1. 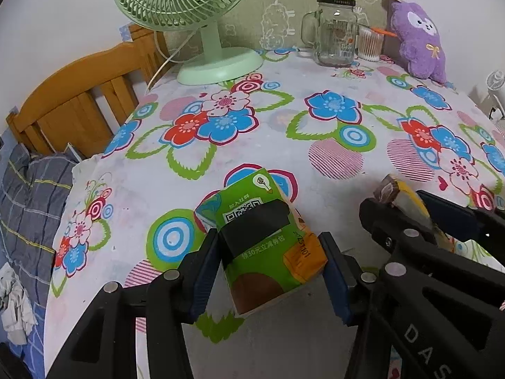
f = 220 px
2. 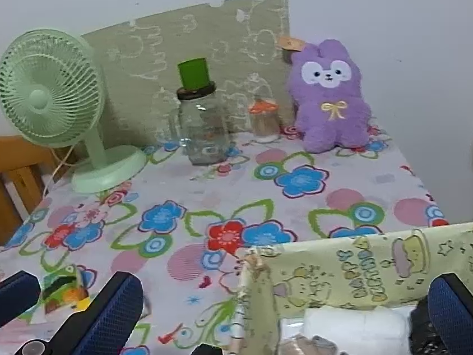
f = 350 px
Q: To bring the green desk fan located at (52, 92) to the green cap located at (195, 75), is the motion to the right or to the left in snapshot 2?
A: Right
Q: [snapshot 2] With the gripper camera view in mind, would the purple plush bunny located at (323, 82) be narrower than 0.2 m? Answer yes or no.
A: Yes
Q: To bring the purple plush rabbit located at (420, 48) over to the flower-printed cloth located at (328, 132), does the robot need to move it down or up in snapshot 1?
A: Down
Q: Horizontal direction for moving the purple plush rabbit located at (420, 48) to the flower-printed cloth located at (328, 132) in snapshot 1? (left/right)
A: Left
